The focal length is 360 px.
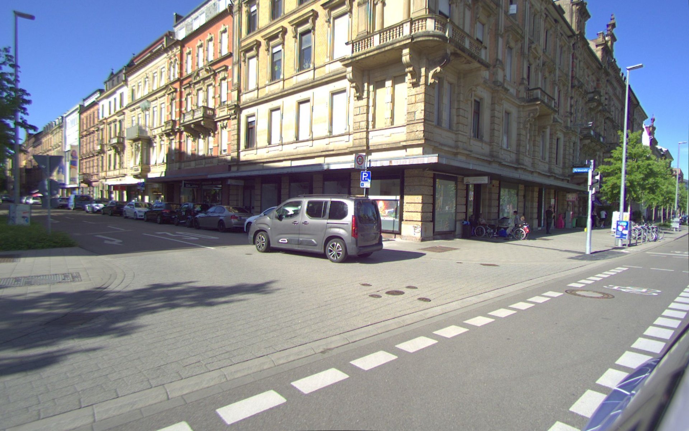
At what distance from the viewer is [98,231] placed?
701 inches

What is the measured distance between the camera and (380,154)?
683 inches

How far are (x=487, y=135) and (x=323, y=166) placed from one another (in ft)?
32.6

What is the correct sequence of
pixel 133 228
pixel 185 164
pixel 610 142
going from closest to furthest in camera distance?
1. pixel 133 228
2. pixel 185 164
3. pixel 610 142

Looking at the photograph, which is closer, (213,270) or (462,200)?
(213,270)

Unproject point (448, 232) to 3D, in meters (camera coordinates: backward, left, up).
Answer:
(-17.50, -5.35, -0.97)

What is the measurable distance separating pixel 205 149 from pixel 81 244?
18.2 m

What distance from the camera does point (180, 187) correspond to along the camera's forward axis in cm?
3222

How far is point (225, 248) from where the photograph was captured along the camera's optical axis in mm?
11883

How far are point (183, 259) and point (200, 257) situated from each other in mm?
457

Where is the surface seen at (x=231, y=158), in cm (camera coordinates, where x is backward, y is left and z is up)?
(-2638, 804, 372)

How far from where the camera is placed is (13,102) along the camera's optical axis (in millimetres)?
10662

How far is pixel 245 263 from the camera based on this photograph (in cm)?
895

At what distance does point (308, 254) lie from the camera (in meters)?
11.0

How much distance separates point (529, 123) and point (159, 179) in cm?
2952

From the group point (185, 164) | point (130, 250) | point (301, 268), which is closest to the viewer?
point (301, 268)

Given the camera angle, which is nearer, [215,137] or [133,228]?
[133,228]

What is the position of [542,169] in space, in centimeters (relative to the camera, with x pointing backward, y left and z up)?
(-2572, -1462, 290)

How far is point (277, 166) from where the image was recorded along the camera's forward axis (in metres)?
22.9

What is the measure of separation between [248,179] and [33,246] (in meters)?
15.5

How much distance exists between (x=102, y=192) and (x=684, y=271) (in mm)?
59756

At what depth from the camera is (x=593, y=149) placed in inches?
1451

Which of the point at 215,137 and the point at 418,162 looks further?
the point at 215,137
